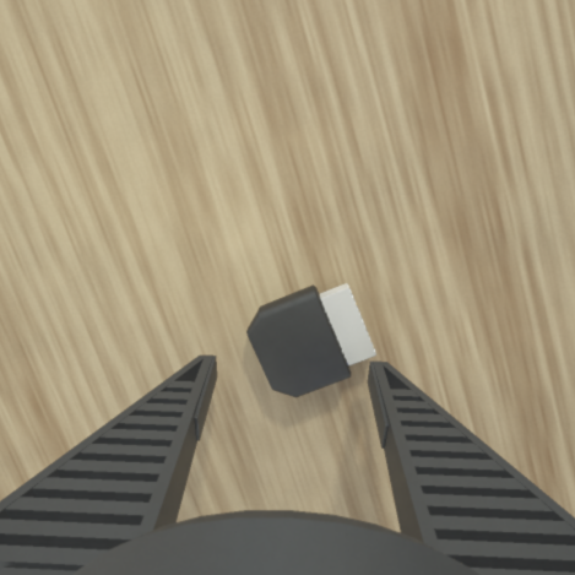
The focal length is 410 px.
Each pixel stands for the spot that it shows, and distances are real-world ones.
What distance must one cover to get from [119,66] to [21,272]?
0.238 ft

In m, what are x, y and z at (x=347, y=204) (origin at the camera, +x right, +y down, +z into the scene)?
(0.018, -0.026, 0.126)

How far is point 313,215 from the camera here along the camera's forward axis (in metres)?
0.127

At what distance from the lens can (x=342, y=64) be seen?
0.386 feet

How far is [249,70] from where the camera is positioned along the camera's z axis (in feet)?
0.390

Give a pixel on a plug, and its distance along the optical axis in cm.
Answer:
[309, 340], 12.4 cm

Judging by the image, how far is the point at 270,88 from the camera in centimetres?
12.0

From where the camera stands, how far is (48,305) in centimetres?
13.6

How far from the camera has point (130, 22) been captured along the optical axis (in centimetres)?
11.7

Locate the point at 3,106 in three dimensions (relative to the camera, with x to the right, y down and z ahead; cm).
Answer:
(-8.7, -5.5, 12.3)

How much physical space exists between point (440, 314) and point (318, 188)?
5.6 cm

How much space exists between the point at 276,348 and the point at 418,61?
0.093 m

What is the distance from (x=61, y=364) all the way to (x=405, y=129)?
0.135 metres

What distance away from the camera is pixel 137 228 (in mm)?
130

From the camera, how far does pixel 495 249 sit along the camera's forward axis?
0.418 feet
